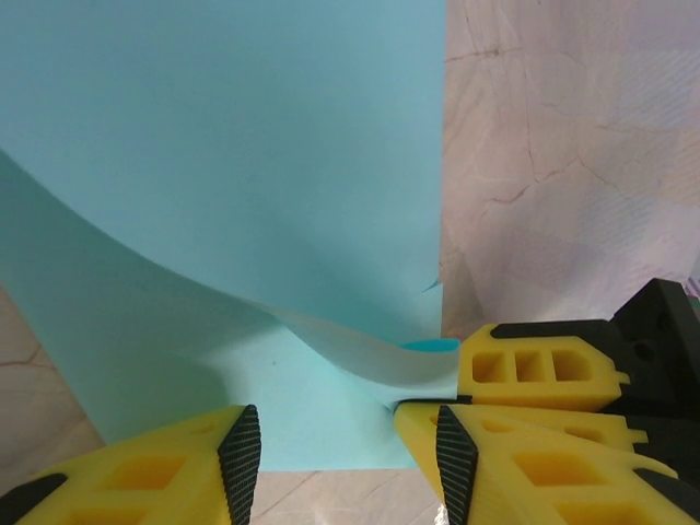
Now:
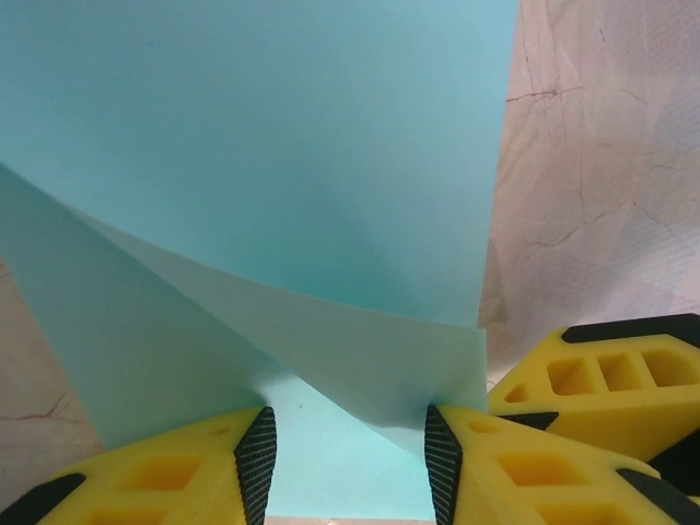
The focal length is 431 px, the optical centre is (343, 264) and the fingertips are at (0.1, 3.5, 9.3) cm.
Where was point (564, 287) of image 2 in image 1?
[521, 244]
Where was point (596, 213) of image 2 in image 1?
[546, 171]
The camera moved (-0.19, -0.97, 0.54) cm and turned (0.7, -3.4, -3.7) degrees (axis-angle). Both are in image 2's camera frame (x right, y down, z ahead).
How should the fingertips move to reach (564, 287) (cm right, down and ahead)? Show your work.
Same point in image 1: (521, 244)
Lens distortion: small
Without the rotation = (521, 244) rotated by (-0.7, 3.4, 3.7) degrees = (552, 261)
Parallax in y = 261 - 287 = -26 px
Pixels from centre = 261 - 264 = -3 px
Depth = (focal length · move down - pixels from centre · move ahead) / parallax = (431 · (-0.97) - (-3) · 0.54) / (-26) = (-418.07 - (-1.62)) / (-26) = -416.45 / (-26) = 16.0 cm
Right of the camera = (x - centre x) · depth / focal length = (564 - 343) · 16.0 / 431 = 8.2 cm
Down from the camera = (y - centre y) · depth / focal length = (287 - 264) · 16.0 / 431 = 0.9 cm
Offset = (right, down, depth) - fingertips = (8.2, 0.9, 16.0) - (0.1, 3.5, 9.3) = (8.1, -2.6, 6.7) cm
Is that point where the fingertips would close? no
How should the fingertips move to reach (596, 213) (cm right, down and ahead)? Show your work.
Same point in image 1: (546, 171)
Lens distortion: small
Without the rotation = (546, 171) rotated by (-0.7, 3.4, 3.7) degrees = (583, 188)
Parallax in y = 188 - 213 = -25 px
Pixels from centre = 188 - 264 = -76 px
Depth = (focal length · move down - pixels from centre · move ahead) / parallax = (431 · (-0.97) - (-76) · 0.54) / (-25) = (-418.07 - (-41.04)) / (-25) = -377.03 / (-25) = 15.1 cm
Right of the camera = (x - centre x) · depth / focal length = (596 - 343) · 15.1 / 431 = 8.9 cm
Down from the camera = (y - centre y) · depth / focal length = (213 - 264) · 15.1 / 431 = -1.8 cm
Offset = (right, down, depth) - fingertips = (8.9, -1.8, 15.1) - (0.1, 3.5, 9.3) = (8.8, -5.3, 5.8) cm
Is that point where the fingertips would close? no
